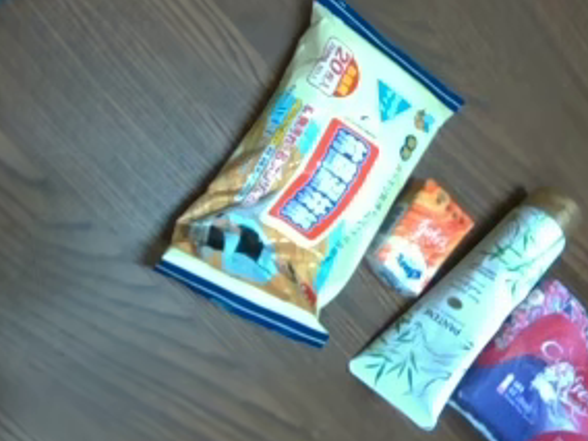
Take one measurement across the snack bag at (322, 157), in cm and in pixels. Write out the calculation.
True size: about 21.7 cm
Edge pixels: (234, 311), (389, 42)
Apparent size = sqrt((389 - 234)^2 + (311 - 42)^2) = 310 px
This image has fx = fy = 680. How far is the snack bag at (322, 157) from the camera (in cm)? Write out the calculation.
Distance = focal length * true size / apparent size = 680 * 21.7 / 310 = 47.6 cm
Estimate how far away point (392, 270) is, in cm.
48.9
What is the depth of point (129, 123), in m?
0.442
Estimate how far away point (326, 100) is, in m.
0.452
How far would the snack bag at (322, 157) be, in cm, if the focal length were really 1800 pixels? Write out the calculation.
Distance = focal length * true size / apparent size = 1800 * 21.7 / 310 = 126.0 cm
